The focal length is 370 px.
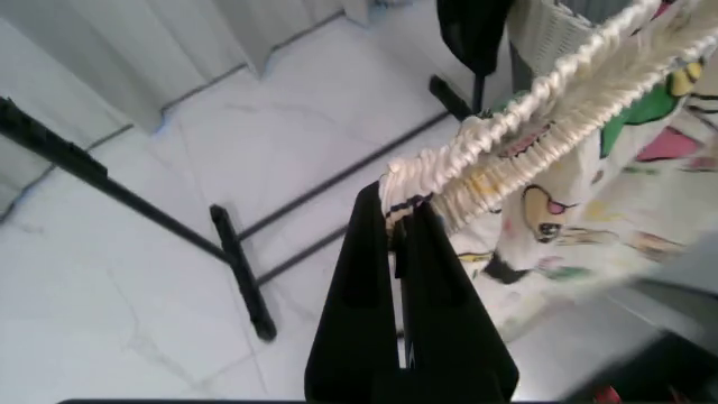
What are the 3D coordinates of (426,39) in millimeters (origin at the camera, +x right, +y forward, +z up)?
(226, 1160, 522)

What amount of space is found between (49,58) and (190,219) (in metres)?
0.559

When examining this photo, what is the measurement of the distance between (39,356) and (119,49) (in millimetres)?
845

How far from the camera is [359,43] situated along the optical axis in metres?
1.209

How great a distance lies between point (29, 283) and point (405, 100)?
1177 millimetres

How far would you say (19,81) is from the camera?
3.220 ft

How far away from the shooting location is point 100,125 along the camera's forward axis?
118.5 cm

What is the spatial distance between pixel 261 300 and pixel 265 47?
2.746 feet

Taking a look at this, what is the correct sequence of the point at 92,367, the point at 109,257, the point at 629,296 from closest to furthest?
the point at 629,296
the point at 92,367
the point at 109,257

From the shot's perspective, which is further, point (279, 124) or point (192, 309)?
point (279, 124)

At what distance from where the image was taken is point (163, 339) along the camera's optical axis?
88.2cm

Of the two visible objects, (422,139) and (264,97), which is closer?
(422,139)

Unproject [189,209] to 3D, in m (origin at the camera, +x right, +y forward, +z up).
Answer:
(-0.473, 1.043, -0.013)

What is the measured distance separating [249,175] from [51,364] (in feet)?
2.197

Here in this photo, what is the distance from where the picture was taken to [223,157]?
1.102 metres

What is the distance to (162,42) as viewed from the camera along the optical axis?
1091 mm

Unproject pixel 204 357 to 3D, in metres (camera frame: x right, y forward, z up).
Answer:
(-0.347, 0.843, -0.352)

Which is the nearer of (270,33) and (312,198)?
(312,198)

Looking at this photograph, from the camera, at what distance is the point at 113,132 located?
1.222 meters

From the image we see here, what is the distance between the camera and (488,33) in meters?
0.608

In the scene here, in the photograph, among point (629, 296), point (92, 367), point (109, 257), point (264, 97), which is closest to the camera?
point (629, 296)

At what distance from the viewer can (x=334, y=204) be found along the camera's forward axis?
0.954m

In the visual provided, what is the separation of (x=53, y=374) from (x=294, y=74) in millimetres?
1041
